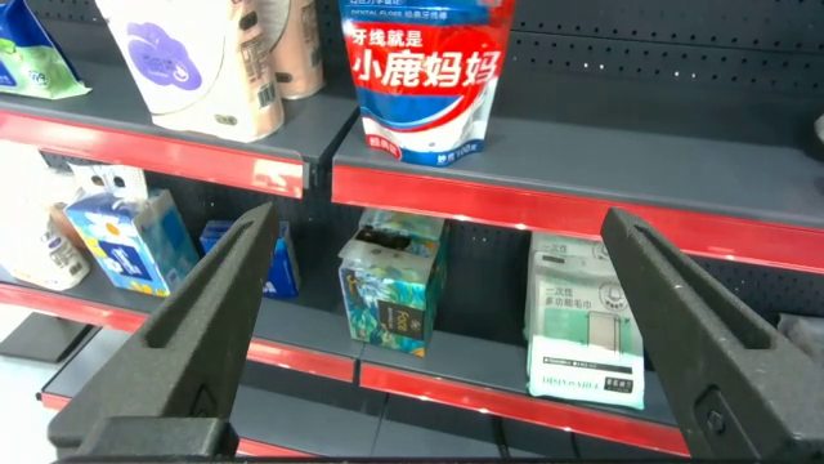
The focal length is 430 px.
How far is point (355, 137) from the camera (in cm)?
47.7
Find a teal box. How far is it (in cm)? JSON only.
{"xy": [392, 284], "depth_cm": 59.7}
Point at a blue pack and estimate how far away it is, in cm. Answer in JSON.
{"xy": [129, 239], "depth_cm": 67.7}
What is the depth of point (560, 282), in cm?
70.2
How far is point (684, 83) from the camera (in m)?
0.59
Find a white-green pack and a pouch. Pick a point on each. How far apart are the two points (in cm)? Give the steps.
White-green pack: at (586, 328), depth ≈ 66.7 cm
Pouch: at (425, 77), depth ≈ 38.6 cm
Difference in the image plane ≈ 38.9 cm
Depth difference = 66.7 - 38.6 = 28.1 cm
Straight-line distance = sqrt(difference in the image plane^2 + depth difference^2) = sqrt(38.9^2 + 28.1^2) = 48.0 cm
